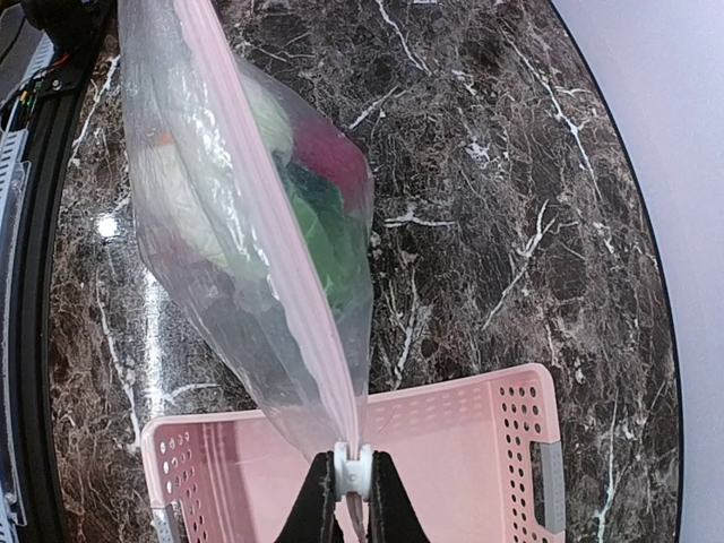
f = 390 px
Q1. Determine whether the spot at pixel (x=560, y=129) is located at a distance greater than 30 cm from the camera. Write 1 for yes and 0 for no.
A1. 1

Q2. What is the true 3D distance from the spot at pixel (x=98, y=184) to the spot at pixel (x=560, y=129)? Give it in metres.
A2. 0.544 m

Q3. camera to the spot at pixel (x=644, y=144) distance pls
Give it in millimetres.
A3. 416 mm

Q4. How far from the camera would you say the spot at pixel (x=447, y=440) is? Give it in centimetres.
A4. 31.5 cm

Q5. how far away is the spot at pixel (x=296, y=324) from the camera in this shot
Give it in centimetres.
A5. 8.8 cm

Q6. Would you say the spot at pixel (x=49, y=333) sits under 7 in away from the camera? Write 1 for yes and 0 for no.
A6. 0

